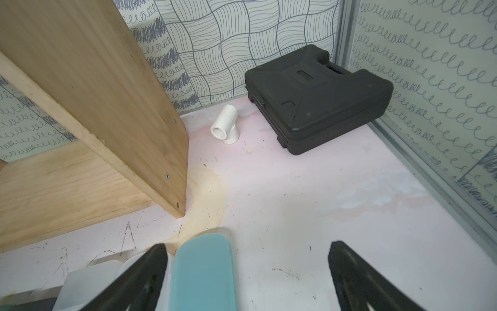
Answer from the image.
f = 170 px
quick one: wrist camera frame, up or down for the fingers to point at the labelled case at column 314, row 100 up
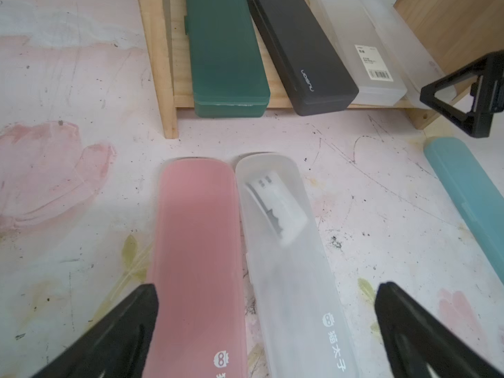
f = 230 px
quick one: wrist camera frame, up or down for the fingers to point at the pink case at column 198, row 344 down
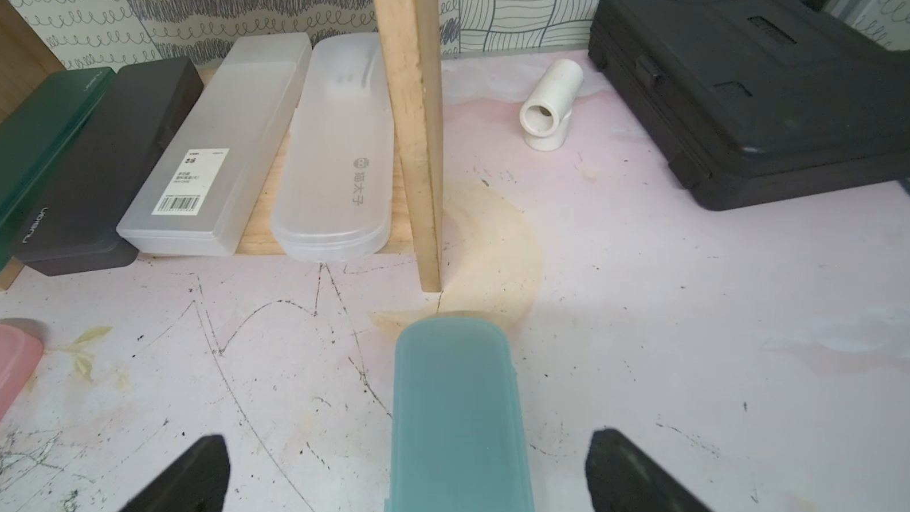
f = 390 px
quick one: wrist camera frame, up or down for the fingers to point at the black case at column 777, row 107 up
